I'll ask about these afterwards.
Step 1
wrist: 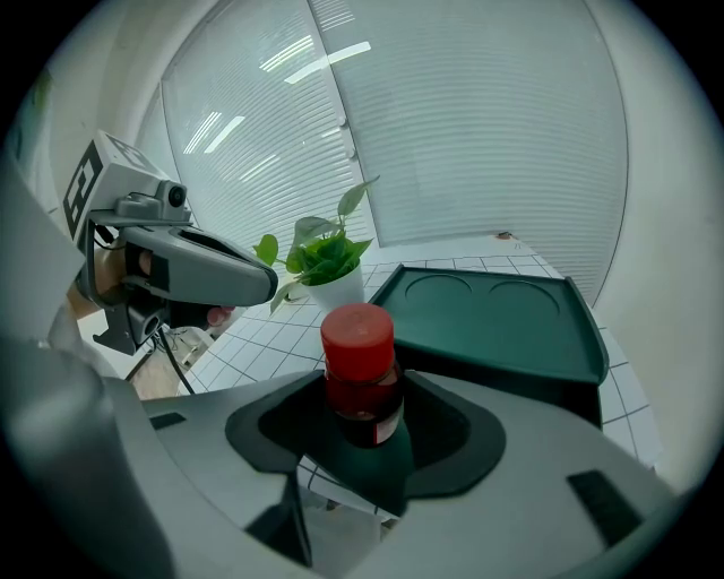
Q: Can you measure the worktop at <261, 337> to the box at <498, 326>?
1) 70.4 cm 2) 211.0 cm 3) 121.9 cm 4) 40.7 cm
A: 4
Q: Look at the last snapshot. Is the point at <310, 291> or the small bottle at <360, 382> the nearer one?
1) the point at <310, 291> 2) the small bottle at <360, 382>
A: 2
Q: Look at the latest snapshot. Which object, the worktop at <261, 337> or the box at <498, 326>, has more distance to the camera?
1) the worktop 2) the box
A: 1
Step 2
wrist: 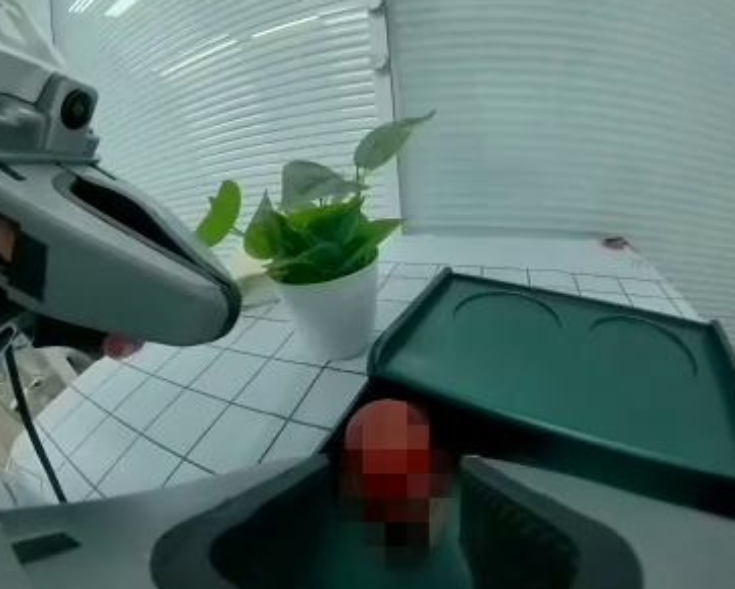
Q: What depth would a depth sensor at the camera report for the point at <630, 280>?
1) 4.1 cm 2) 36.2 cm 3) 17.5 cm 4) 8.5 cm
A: 2
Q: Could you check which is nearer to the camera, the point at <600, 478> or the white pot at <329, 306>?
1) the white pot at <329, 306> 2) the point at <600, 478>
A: 2
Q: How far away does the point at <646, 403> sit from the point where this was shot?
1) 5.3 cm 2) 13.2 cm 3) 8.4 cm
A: 2
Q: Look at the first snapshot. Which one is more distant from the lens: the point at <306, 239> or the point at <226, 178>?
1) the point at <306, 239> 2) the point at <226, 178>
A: 2
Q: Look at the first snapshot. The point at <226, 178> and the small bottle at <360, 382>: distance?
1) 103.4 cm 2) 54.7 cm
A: 1
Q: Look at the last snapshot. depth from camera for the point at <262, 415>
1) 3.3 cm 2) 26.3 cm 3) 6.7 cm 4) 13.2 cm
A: 2
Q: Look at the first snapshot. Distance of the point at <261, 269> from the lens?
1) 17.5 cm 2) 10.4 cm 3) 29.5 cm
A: 2
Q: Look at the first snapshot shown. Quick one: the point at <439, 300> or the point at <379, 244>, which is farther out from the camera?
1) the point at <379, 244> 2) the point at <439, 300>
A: 1
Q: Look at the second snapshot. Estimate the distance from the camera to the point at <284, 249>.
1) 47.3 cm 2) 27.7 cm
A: 2
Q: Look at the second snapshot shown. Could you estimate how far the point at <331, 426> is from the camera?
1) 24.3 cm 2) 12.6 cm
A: 1
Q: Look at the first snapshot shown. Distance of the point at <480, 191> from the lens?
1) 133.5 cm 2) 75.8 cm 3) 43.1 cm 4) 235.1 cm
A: 3
